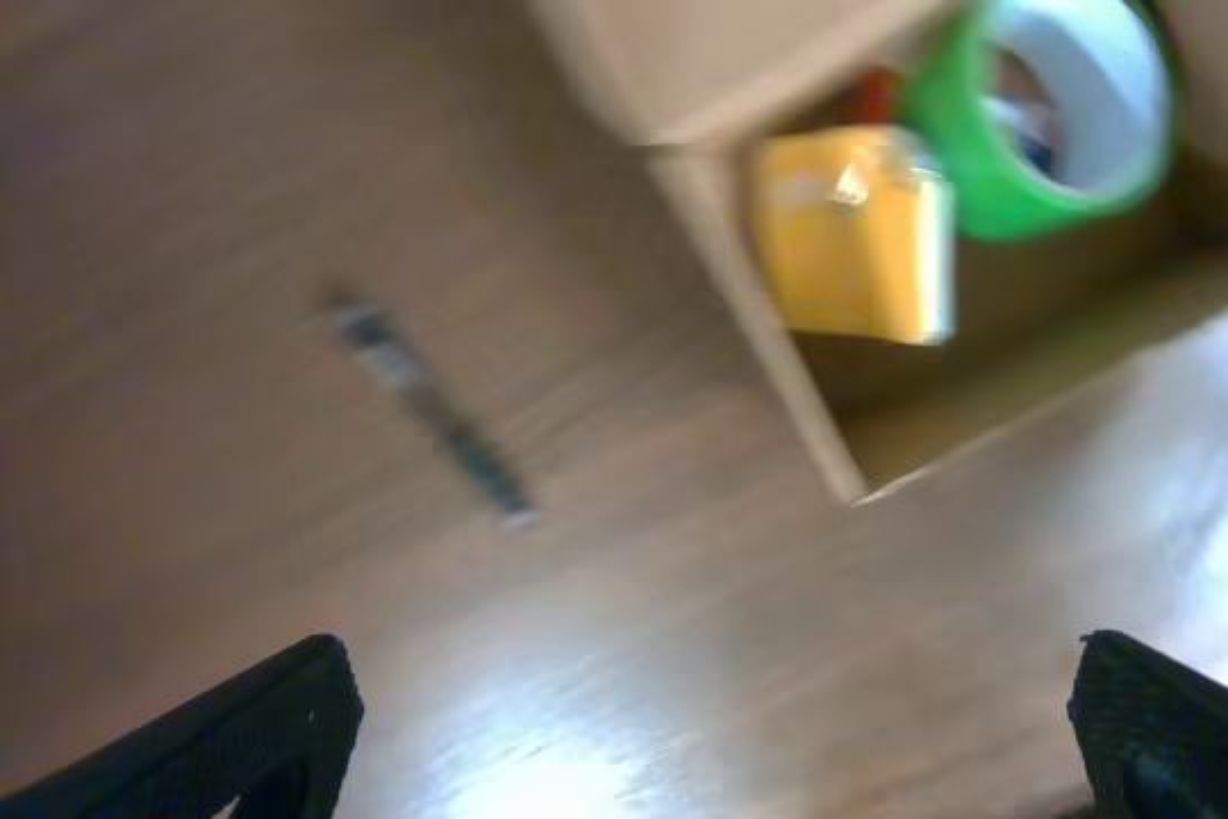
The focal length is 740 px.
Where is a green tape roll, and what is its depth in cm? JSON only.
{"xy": [1083, 44], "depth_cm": 28.6}
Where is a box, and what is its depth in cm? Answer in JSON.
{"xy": [706, 76], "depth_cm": 23.1}
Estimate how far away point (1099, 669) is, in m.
0.09
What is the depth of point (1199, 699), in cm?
7.3
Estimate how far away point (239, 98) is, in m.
0.33
